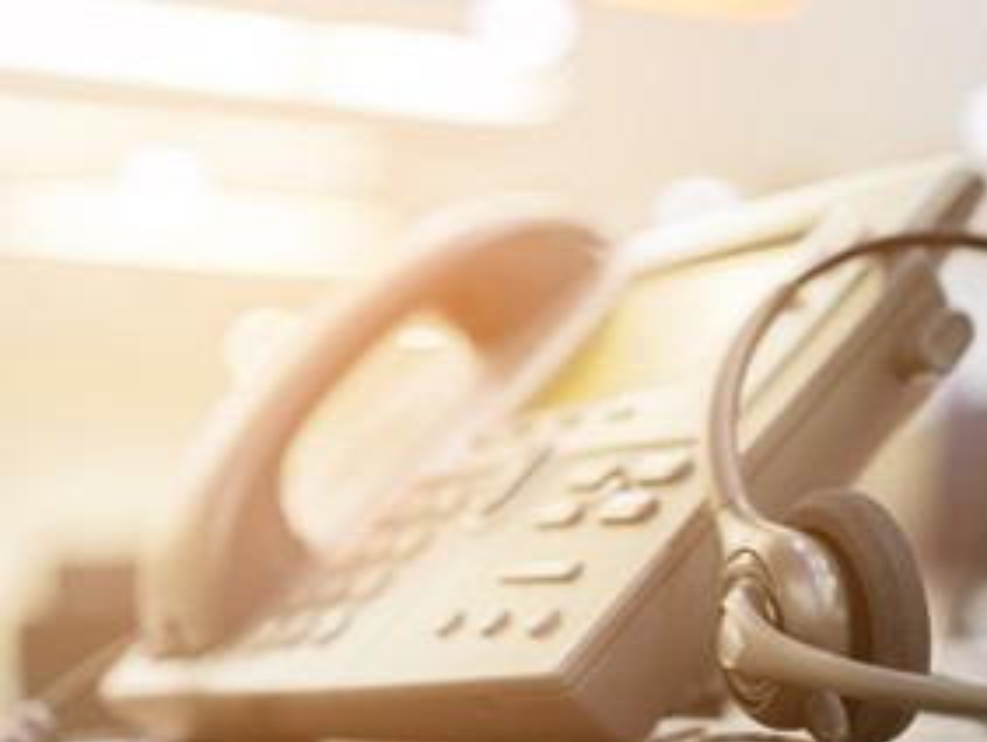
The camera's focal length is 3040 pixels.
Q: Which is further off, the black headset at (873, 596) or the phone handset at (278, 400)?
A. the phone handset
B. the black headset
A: A. the phone handset
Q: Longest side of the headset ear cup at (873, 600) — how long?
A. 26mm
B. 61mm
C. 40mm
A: B. 61mm
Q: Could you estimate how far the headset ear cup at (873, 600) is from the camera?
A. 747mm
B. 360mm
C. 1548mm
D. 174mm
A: A. 747mm
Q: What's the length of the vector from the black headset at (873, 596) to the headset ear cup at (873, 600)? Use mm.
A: 1mm
